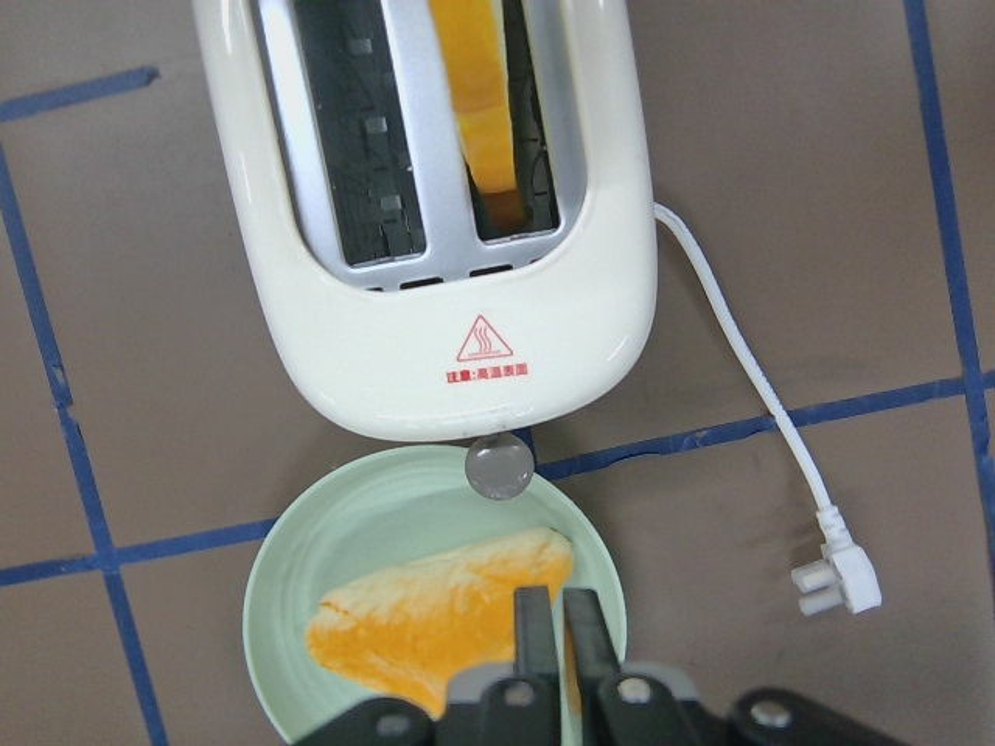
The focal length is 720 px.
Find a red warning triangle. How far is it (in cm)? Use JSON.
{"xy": [482, 345], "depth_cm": 22.2}
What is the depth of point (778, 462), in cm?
38.5
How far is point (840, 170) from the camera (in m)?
0.367
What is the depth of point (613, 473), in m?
0.387
